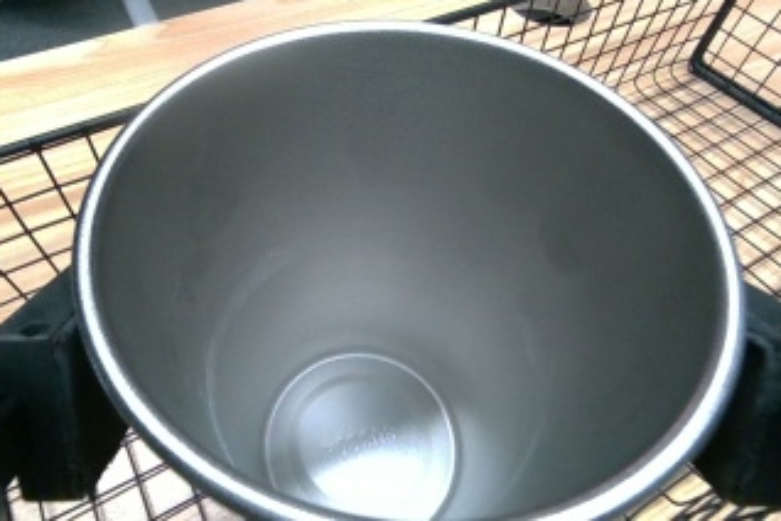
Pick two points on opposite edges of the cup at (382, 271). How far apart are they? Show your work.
Actual size ≈ 7.5 cm
Endpoints: (79, 271), (738, 271)
Apparent size = 738 − 79 = 659 px
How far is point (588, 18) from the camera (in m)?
0.315
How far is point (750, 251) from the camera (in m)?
0.207
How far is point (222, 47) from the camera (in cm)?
29.1
